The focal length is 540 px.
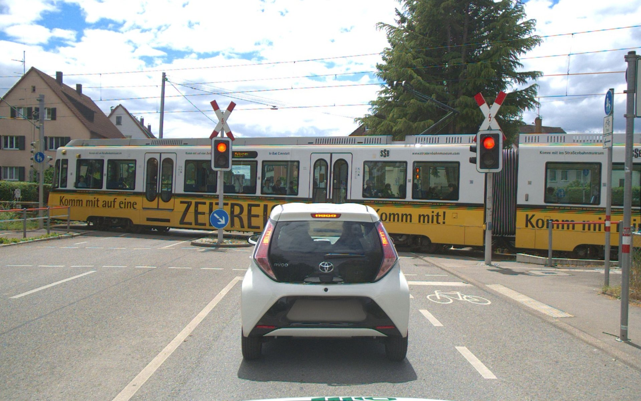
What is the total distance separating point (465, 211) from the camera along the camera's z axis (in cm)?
1682

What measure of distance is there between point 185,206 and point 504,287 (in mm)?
14019

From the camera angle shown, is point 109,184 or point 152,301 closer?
point 152,301

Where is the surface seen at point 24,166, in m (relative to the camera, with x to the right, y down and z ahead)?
(-29.37, -2.89, 52.61)

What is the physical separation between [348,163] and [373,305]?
13.6 metres

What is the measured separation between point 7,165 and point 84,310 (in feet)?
175

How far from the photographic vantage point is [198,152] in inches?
811

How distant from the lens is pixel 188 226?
2071cm

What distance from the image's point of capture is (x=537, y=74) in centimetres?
2726

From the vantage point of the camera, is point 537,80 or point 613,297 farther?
point 537,80

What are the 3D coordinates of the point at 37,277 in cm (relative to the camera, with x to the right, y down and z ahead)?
(-549, 145, 1029)

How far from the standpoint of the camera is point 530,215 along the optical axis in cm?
1612

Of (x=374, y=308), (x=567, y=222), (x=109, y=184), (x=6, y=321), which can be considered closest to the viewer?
(x=374, y=308)

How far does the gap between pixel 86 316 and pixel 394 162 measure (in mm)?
12238

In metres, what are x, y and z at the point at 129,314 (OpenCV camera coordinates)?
(-2.56, 1.46, 7.03)

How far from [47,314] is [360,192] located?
12333 millimetres

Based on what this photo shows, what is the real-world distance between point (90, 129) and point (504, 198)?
4720 cm

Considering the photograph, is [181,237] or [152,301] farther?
[181,237]

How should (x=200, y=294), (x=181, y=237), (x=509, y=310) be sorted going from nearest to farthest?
(x=509, y=310) → (x=200, y=294) → (x=181, y=237)

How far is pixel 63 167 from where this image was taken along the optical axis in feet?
76.0

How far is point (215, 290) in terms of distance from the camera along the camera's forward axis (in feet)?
29.3

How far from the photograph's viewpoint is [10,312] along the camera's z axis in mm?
7035

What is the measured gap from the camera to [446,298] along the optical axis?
864cm
